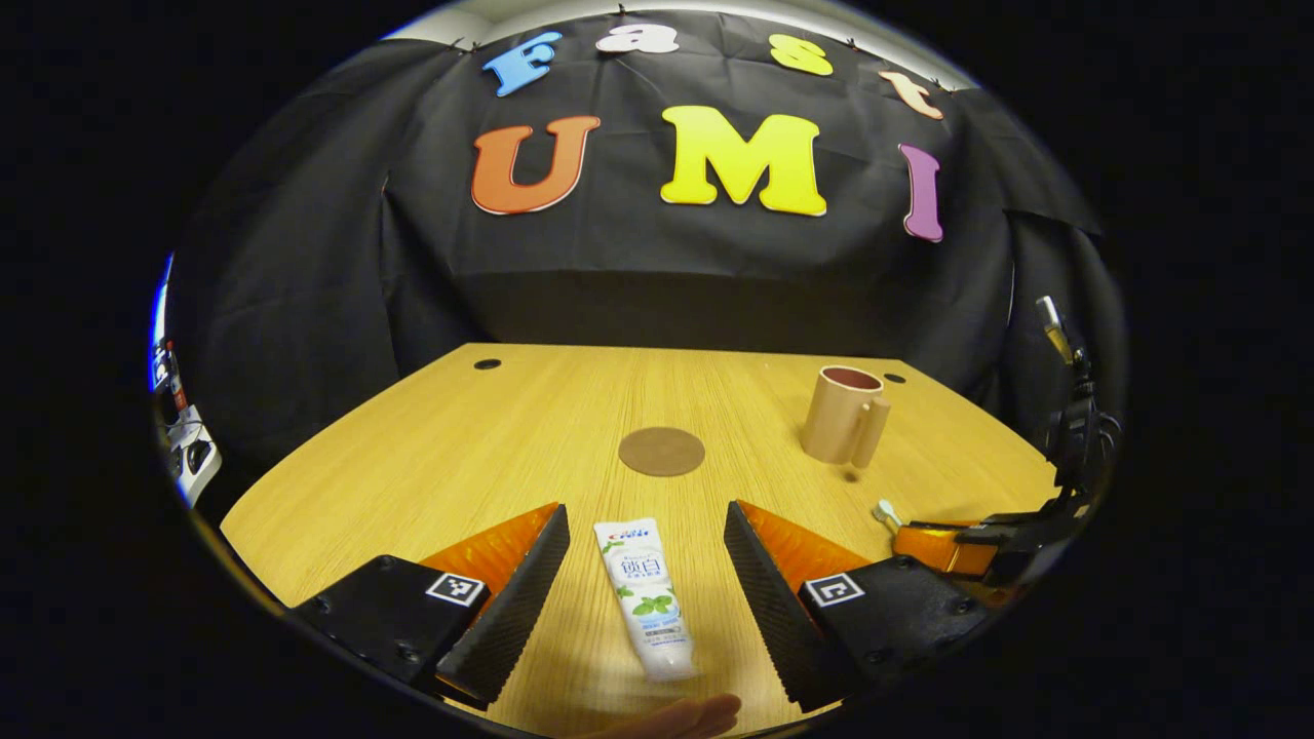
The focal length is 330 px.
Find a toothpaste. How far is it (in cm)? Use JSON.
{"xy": [646, 600], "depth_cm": 15.3}
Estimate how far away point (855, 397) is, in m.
0.274
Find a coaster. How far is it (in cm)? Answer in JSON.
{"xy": [661, 452], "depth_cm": 33.5}
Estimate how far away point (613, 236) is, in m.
0.615
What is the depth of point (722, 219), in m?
0.595
